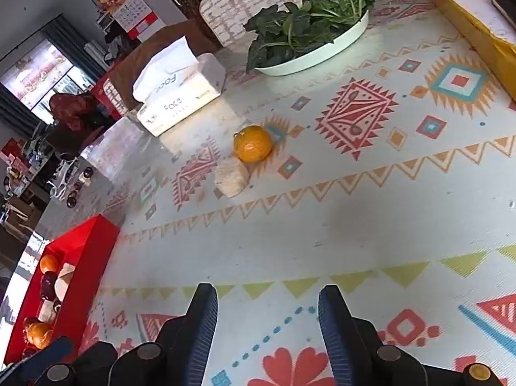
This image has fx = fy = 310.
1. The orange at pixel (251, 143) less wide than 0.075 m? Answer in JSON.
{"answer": true}
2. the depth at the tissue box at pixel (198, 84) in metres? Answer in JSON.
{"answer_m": 0.420}
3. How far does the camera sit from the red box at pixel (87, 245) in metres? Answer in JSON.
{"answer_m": 0.326}
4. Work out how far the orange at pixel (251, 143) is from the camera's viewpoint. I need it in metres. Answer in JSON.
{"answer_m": 0.257}
